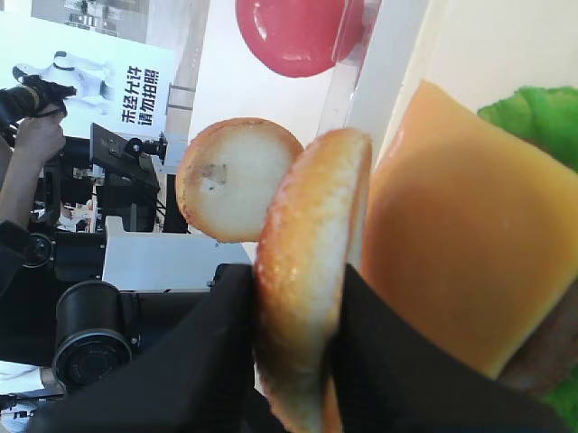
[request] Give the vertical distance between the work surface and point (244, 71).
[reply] Its height is 0.0 cm.
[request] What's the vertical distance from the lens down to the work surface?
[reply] The camera is at 16.4 cm.
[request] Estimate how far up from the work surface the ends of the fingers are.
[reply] The tips are 10.7 cm up.
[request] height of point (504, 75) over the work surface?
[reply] It's 0.0 cm up.
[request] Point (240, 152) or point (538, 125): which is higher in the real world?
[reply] Point (240, 152) is higher.
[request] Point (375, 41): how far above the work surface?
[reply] It's 2.3 cm up.
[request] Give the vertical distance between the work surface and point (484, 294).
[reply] Its height is 5.0 cm.
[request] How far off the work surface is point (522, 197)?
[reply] It's 5.0 cm up.
